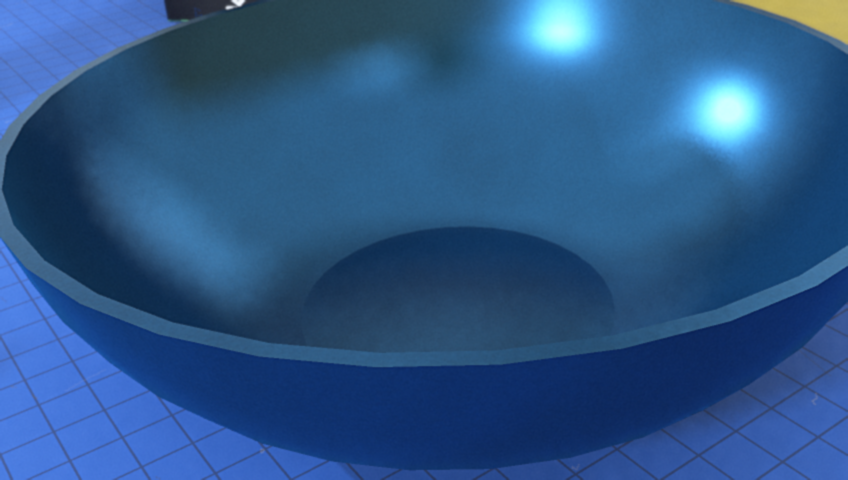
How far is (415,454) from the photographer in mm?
142

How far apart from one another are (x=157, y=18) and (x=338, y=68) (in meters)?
0.21

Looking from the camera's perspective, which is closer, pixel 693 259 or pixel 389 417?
pixel 389 417

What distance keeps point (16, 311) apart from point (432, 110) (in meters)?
0.13

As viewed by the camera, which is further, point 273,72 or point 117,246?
point 273,72

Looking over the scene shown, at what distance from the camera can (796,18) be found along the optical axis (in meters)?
2.79

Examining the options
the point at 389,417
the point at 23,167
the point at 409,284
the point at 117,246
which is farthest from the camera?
the point at 409,284

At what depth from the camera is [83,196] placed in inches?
8.39

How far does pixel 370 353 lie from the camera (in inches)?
4.96

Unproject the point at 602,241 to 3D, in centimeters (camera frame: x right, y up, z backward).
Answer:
(4.6, 0.0, -24.8)

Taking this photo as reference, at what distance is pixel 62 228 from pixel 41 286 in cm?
5.1

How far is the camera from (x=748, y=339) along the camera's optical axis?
134mm

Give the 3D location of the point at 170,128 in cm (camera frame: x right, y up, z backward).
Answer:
(-6.6, 2.9, -24.7)

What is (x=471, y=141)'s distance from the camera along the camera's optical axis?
27.8cm

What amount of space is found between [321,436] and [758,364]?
0.07 metres

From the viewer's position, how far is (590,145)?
26.7 cm

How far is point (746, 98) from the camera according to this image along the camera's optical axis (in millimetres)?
239
